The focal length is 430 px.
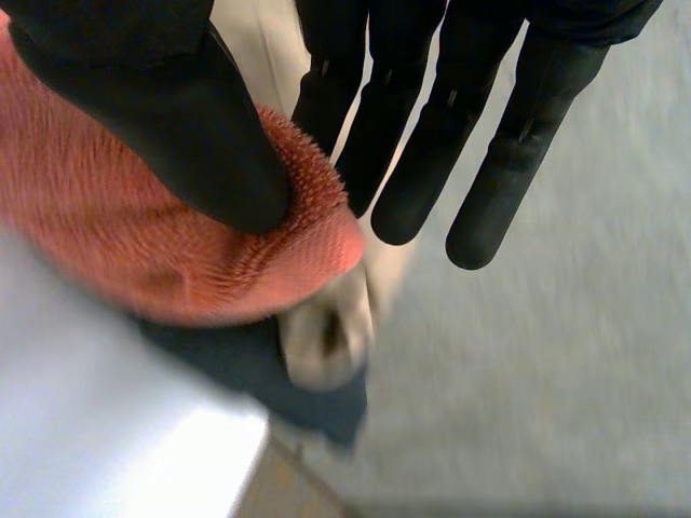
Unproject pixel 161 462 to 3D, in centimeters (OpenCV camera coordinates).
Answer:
(-8.6, 9.8, 20.0)

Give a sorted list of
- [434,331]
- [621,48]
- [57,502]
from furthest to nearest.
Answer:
[434,331] → [621,48] → [57,502]

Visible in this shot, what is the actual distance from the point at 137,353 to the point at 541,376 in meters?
0.770

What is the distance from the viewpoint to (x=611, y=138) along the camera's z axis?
1.840 feet

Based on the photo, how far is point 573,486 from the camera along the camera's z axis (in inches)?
36.21

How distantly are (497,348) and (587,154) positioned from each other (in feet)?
1.224

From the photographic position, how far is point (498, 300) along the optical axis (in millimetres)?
730

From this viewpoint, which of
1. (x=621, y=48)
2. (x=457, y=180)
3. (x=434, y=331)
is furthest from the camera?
(x=434, y=331)

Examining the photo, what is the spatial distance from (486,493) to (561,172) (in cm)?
80.1

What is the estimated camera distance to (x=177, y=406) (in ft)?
0.708

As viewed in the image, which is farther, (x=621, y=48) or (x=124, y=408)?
(x=621, y=48)

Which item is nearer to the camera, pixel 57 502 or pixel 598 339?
pixel 57 502

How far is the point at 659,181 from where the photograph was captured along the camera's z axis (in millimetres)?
573

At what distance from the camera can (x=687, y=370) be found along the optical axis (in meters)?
0.708

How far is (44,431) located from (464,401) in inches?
32.55

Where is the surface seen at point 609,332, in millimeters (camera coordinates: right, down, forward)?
(450, 130, 709)

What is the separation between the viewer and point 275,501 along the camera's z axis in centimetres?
102.7

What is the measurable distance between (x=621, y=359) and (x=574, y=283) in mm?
182

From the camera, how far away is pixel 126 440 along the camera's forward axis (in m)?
0.191

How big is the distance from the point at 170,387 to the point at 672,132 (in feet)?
2.117

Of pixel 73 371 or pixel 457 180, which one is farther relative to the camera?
pixel 457 180

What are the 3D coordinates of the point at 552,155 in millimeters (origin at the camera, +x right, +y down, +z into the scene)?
(293, -139, 590)

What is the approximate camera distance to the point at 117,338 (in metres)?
0.203
